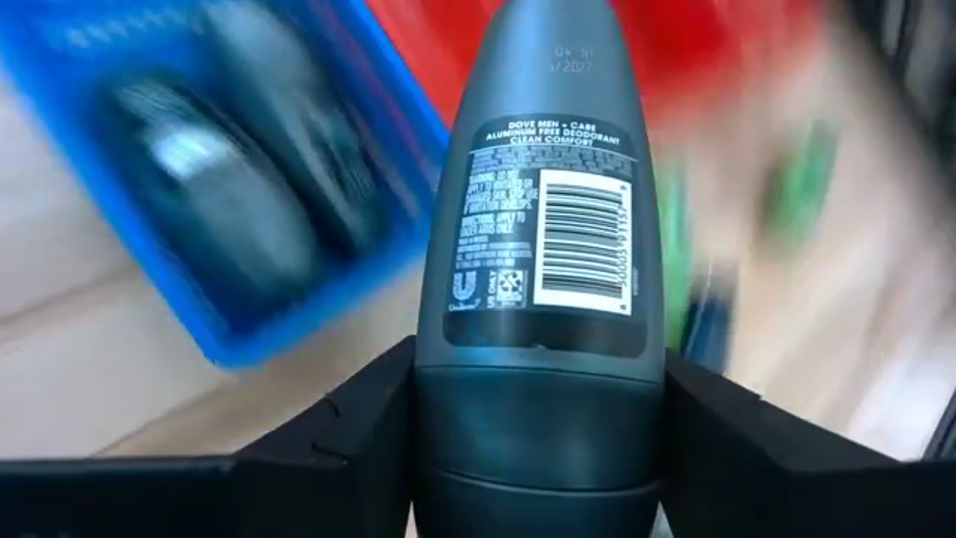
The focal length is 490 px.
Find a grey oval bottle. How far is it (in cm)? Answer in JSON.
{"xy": [545, 224], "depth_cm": 8.0}
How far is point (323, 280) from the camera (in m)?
0.18
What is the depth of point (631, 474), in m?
0.07
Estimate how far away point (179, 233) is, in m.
0.16
